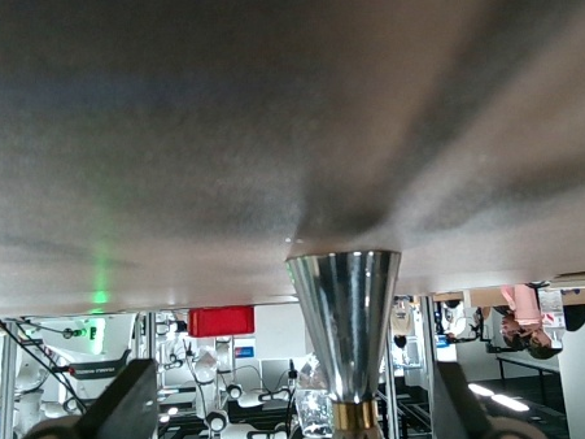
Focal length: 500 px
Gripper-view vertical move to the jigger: up
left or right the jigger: right
